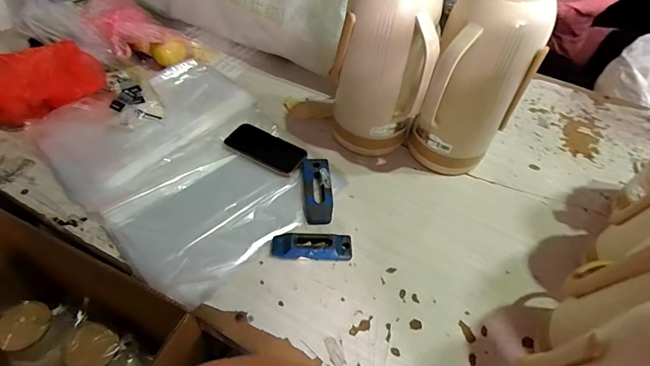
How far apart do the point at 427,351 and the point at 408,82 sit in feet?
1.454

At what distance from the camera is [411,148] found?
2.690 feet

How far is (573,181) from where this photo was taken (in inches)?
32.25

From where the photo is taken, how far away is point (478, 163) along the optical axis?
83.5 centimetres

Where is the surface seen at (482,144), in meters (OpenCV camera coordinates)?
(0.292, -0.071, 0.734)

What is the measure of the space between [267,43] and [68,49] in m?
0.424

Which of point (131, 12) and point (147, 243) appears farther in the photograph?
point (131, 12)

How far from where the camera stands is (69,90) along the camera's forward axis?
2.722 ft

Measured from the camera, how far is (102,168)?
2.382 feet

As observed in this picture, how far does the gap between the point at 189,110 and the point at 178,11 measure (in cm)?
35.8

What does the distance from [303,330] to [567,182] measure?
619 millimetres

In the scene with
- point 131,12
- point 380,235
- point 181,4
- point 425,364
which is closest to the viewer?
point 425,364

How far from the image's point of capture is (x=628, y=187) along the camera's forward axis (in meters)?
0.762

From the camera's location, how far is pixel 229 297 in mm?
604

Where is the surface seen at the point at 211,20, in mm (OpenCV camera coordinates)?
(-295, -422, 1014)

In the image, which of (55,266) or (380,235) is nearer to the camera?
(380,235)

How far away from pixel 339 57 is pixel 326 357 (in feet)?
1.628

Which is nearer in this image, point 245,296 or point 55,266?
point 245,296

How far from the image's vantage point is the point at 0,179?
2.378 ft

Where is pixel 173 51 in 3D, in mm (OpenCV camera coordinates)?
(-348, -303, 896)

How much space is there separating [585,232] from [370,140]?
0.443 meters

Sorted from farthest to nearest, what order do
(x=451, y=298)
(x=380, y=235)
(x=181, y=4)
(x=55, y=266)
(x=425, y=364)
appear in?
1. (x=181, y=4)
2. (x=55, y=266)
3. (x=380, y=235)
4. (x=451, y=298)
5. (x=425, y=364)

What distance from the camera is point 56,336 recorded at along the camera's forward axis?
0.813 meters
